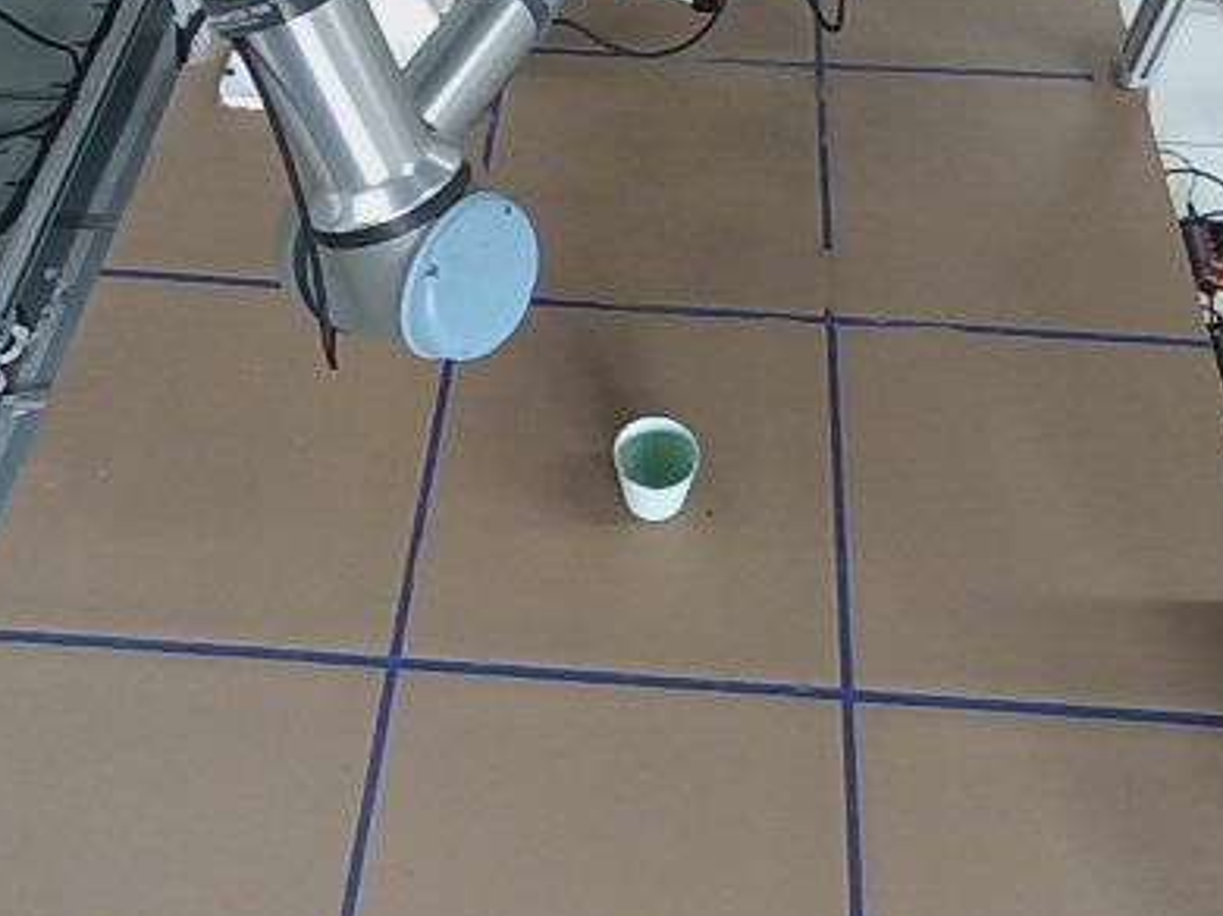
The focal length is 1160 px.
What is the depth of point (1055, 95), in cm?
144.2
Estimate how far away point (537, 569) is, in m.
1.07
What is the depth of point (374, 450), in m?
1.15
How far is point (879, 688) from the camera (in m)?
1.01
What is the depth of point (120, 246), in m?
1.29
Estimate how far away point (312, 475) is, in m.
1.12
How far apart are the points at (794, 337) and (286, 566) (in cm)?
56.1
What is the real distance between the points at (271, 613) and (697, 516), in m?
0.40
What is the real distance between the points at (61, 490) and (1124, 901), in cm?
100.2
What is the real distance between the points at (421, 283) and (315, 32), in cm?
16.7
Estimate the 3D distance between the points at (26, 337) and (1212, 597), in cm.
204.2
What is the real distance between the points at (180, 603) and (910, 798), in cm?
66.2
